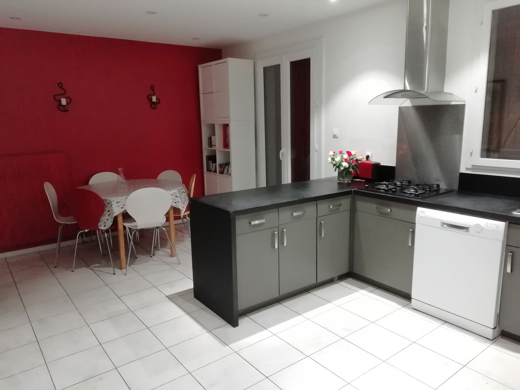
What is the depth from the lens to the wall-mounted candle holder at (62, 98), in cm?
460.2
